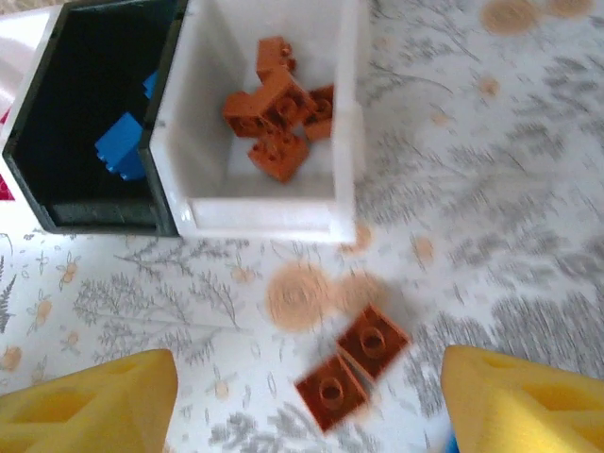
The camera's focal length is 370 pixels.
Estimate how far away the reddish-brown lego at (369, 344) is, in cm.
20.8
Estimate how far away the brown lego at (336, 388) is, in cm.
20.5
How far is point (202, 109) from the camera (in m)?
0.257
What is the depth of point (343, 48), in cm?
21.0
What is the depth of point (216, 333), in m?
0.255
